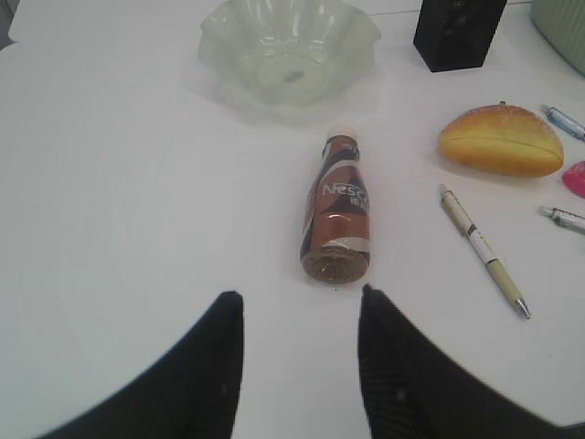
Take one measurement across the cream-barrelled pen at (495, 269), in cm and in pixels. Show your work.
True span ≈ 14.6 cm
Endpoints: (439, 188), (529, 317)
Span in the image = sqrt((529 - 439)^2 + (317 - 188)^2) = 157 px
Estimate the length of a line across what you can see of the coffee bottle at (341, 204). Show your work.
True span ≈ 5.3 cm
Endpoints: (307, 204), (368, 204)
Span in the image = 368 - 307 = 61 px
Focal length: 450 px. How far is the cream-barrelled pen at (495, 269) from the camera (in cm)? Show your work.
Distance = focal length * true span / span in the image = 450 * 14.6 / 157 = 41.8 cm
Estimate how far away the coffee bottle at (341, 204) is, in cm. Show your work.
Distance = focal length * true span / span in the image = 450 * 5.3 / 61 = 39.1 cm
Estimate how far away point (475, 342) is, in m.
0.363
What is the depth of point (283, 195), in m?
0.456
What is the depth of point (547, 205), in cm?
45.2
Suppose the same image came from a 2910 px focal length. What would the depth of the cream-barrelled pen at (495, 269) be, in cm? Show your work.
Distance = focal length * true span / span in the image = 2910 * 14.6 / 157 = 270.6 cm
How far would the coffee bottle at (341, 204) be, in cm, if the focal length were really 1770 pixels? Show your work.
Distance = focal length * true span / span in the image = 1770 * 5.3 / 61 = 153.8 cm
